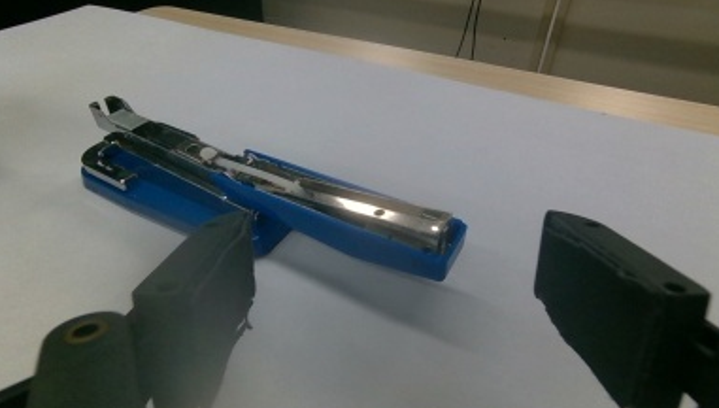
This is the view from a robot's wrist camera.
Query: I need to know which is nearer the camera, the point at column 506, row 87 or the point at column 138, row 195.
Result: the point at column 138, row 195
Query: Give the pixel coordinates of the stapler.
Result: column 270, row 197
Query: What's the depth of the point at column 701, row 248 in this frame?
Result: 7.4 inches
